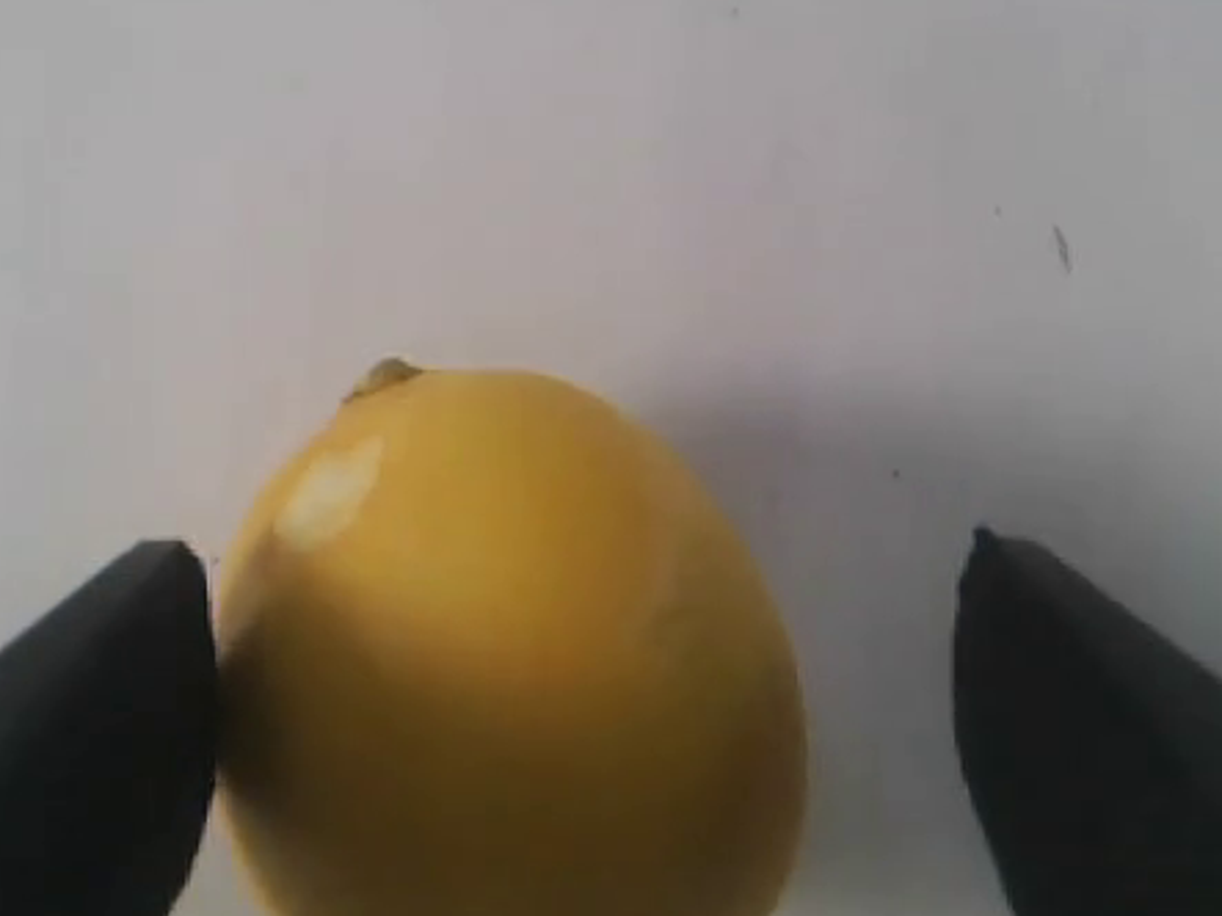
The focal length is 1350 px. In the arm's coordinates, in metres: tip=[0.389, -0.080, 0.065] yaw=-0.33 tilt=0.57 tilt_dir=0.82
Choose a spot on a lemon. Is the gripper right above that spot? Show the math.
Lemon: at (522, 707)
Where the gripper would land: (589, 638)
Gap right in the picture ≈ -0.008 m
Gap up in the picture ≈ -0.004 m
Picture right, in the arm's axes = (cos(yaw), sin(yaw)) = (cos(-0.33), sin(-0.33)) = (0.946, -0.324)
Picture up, in the arm's axes = (-sin(yaw), cos(yaw)) = (0.324, 0.946)
Move = gap right × picture right + gap up × picture up = -0.008 × (0.946, -0.324) + (-0.004) × (0.324, 0.946) = (-0.009, -0.001) m
Target = tip + move = (0.389, -0.080) + (-0.009, -0.001) = (0.380, -0.081) m
Distance to move = √((-0.009)² + (-0.001)²) = 0.009 m
Lined up (within 0.02 m)? 0.009 < 0.02, so yes
